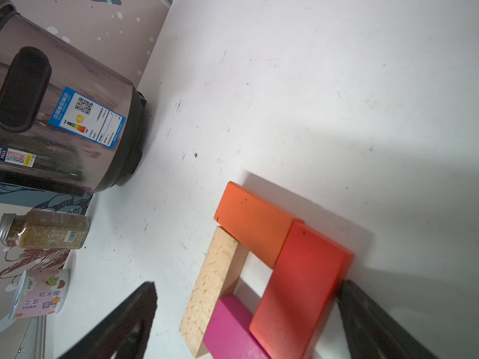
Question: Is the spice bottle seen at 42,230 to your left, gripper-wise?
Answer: Yes.

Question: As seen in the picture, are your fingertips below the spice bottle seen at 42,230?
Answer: Yes.

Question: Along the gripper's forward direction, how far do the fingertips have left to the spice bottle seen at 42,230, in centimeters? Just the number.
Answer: 20.7

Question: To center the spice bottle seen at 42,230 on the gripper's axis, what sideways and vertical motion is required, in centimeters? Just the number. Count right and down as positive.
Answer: -35.7, 14.4

